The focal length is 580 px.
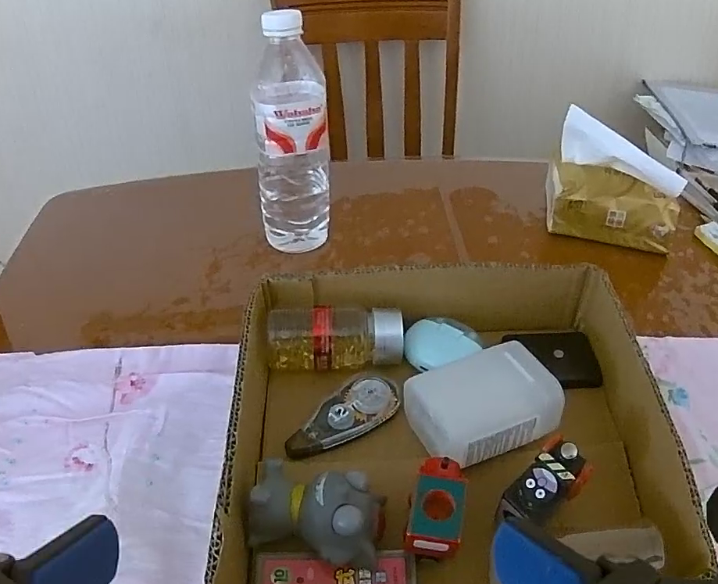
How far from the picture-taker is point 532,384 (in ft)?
1.126

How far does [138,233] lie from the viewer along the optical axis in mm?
588

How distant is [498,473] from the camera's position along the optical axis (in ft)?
1.120

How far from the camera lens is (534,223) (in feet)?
1.915

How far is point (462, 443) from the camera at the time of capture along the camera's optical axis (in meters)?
0.321

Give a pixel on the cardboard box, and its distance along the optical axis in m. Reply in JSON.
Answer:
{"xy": [611, 297], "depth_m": 0.384}

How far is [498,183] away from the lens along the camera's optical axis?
2.117 ft

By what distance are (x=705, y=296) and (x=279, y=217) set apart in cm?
41.9

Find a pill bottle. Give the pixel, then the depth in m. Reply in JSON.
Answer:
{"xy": [333, 340], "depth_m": 0.386}

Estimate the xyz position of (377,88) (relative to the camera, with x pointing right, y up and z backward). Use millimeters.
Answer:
(46, 443, -1214)

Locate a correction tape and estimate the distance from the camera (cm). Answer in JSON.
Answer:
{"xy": [345, 414], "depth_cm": 36.8}

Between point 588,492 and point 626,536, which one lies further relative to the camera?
point 588,492

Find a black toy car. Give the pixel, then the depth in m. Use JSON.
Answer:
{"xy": [544, 481], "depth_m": 0.284}

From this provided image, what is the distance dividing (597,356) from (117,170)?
4.192 feet

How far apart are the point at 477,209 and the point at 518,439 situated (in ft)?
1.044

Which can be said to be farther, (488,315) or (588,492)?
(488,315)

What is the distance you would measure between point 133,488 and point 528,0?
124.0 centimetres

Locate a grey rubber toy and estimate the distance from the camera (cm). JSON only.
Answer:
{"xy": [318, 508], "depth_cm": 28.2}

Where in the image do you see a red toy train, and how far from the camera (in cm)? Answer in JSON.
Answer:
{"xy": [437, 508], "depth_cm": 28.3}

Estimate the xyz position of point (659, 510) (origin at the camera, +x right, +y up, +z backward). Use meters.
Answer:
(0.181, -0.121, -0.294)

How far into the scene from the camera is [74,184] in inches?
53.73

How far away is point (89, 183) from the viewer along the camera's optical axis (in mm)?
1367

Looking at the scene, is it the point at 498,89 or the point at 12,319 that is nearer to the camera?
the point at 12,319
